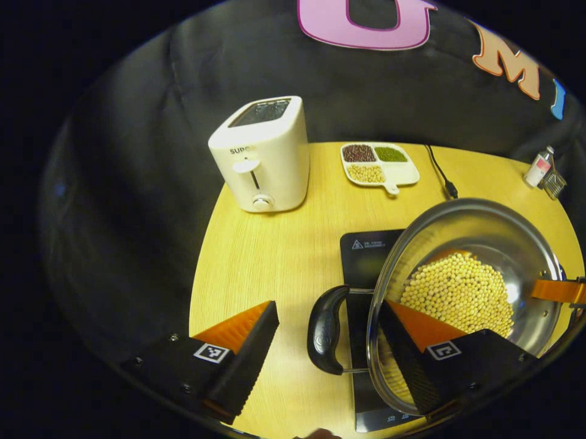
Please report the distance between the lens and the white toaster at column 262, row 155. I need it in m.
0.241

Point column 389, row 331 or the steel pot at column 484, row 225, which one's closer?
point column 389, row 331

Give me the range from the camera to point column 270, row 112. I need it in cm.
29.1

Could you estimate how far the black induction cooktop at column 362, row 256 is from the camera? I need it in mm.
217

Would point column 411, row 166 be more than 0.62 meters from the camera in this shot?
No

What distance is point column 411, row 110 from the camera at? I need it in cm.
31.8

